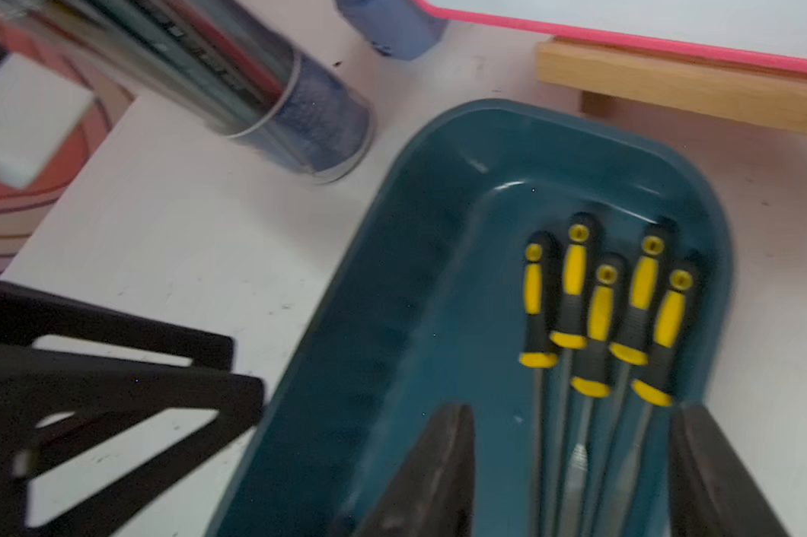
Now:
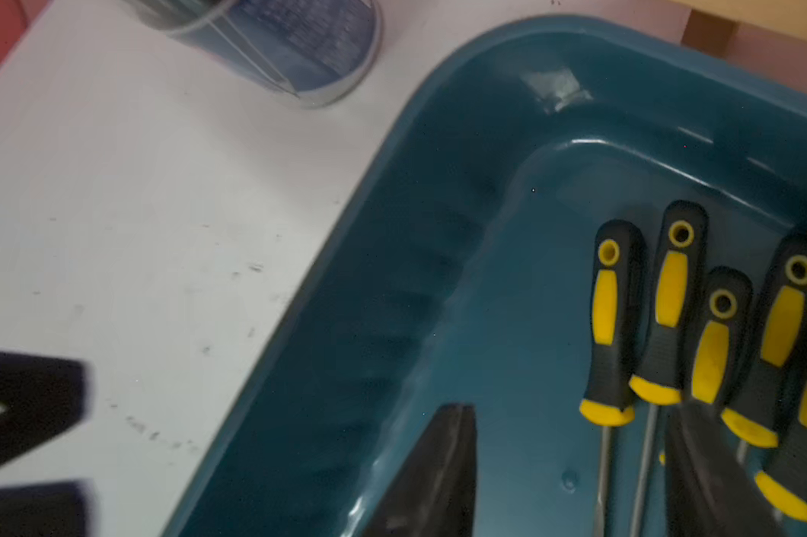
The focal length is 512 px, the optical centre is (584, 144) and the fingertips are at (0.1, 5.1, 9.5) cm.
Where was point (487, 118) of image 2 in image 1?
[448, 173]
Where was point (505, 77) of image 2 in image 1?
[457, 144]
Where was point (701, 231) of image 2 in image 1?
[593, 230]
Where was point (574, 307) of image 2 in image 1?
[512, 292]
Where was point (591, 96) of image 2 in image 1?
[518, 151]
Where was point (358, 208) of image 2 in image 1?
[356, 247]
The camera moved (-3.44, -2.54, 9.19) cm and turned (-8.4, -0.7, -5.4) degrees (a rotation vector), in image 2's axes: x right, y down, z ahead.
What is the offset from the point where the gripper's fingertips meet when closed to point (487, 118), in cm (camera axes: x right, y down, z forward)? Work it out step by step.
Match in image 1: (448, 173)
Lens distortion: small, but non-square pixels can throw off triangulation
Depth by eye ≈ 19.2 cm
Right of the camera = (x - centre x) * depth / focal length = (487 - 584) * 19.2 / 512 = -3.6 cm
Down from the camera = (y - centre y) * depth / focal length = (118 - 144) * 19.2 / 512 = -1.0 cm
Offset = (right, down, depth) - fingertips = (-3.6, -1.0, 19.2) - (0.1, 5.1, 9.5) = (-3.7, -6.1, 9.7) cm
Between the fingers? no
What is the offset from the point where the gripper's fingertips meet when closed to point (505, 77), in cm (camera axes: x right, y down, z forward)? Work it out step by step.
Match in image 1: (457, 144)
Lens distortion: small
Without the rotation = (457, 144) rotated by (8.4, 0.7, 5.4) degrees = (466, 57)
Disparity in x = 466 - 505 = -39 px
Pixels from centre = 466 - 584 = -118 px
Depth = (focal length * move right - pixels from centre * move ahead) / disparity = (512 * (-3.44) - (-118) * 9.19) / (-39) = (-1761.28 - (-1084.42)) / (-39) = -676.86 / (-39) = 17.4 cm
Right of the camera ≈ -2.7 cm
Down from the camera ≈ -2.1 cm
Offset = (right, down, depth) - fingertips = (-2.7, -2.1, 17.4) - (0.1, 5.1, 9.5) = (-2.8, -7.2, 7.9) cm
Between the fingers? no
